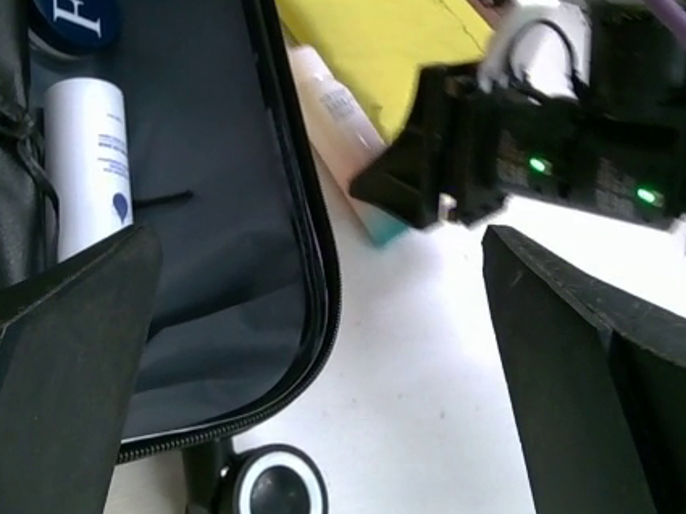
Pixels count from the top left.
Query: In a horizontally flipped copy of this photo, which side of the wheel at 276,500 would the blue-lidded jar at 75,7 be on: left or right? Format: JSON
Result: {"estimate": "right"}
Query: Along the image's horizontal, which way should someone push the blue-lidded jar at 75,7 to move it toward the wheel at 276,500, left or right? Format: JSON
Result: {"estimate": "right"}
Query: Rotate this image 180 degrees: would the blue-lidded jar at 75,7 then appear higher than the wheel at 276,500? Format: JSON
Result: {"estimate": "no"}
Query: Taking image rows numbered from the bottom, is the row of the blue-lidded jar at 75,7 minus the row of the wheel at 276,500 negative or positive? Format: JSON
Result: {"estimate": "positive"}
